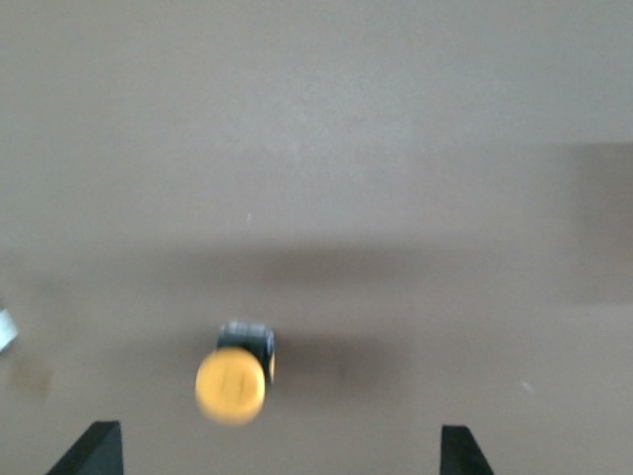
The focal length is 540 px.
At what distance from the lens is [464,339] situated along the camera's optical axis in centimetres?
38.1

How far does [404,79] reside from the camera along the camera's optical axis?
36.6cm

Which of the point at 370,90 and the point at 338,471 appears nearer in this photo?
the point at 370,90

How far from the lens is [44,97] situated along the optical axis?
36.9cm

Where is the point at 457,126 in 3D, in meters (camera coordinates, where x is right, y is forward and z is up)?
(0.096, 0.369, 0.075)

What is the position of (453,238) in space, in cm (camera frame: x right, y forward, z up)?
(9.5, 37.5, -0.1)

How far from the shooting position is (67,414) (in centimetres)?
38.8

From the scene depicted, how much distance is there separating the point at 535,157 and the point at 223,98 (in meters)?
0.217

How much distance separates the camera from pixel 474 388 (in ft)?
1.261

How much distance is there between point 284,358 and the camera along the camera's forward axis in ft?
1.258

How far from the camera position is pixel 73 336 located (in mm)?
383

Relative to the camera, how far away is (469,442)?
0.139m

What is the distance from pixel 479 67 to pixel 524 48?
3.3 cm

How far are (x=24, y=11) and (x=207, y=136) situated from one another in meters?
0.148

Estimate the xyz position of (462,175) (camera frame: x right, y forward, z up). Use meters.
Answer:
(0.100, 0.371, 0.042)

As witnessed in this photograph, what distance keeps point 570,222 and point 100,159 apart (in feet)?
1.075

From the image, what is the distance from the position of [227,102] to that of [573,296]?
0.276 metres

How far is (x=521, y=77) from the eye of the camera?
365mm

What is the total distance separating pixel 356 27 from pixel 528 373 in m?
0.269
